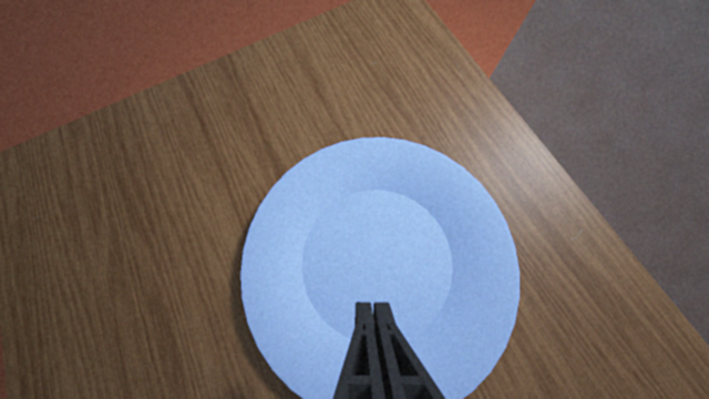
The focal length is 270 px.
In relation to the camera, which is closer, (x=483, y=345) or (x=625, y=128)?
(x=483, y=345)

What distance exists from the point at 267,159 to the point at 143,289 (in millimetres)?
160

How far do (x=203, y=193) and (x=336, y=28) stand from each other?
0.778 feet

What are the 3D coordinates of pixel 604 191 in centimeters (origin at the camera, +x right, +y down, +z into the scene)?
(52.4, -1.7, 56.4)

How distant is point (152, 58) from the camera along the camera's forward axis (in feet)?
4.69

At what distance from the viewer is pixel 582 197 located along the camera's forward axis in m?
0.24

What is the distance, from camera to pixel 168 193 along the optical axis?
0.27m

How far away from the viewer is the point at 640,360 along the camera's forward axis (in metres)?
0.20

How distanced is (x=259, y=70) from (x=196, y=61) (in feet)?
4.72

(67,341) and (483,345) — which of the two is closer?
(483,345)

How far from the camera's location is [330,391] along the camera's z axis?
197 mm

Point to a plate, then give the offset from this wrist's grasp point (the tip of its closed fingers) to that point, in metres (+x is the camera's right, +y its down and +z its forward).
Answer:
(384, 252), offset (0.018, -0.012, 0.109)

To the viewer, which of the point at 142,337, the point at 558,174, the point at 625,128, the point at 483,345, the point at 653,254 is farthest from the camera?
the point at 653,254

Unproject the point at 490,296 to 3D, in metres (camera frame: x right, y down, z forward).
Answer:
(0.107, 0.076, 0.212)

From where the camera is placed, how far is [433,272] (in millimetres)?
227

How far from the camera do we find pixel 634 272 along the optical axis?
0.22 m

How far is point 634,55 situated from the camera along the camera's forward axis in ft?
1.37

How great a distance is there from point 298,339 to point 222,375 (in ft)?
0.23
